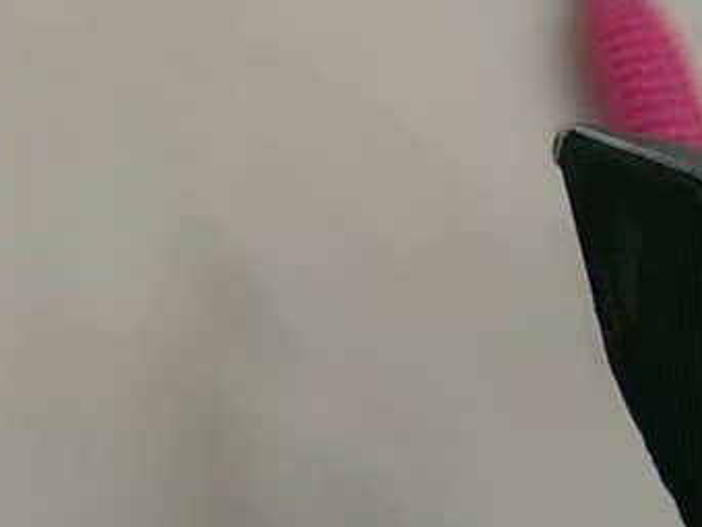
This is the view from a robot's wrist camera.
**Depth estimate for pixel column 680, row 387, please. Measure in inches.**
3.1 in

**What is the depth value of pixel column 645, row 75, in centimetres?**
22.0 cm

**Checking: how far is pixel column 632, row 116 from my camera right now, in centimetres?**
21.1 cm

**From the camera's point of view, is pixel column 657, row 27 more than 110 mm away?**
Yes

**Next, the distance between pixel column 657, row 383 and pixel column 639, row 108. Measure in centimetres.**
14.7 cm

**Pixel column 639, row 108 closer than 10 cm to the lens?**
No

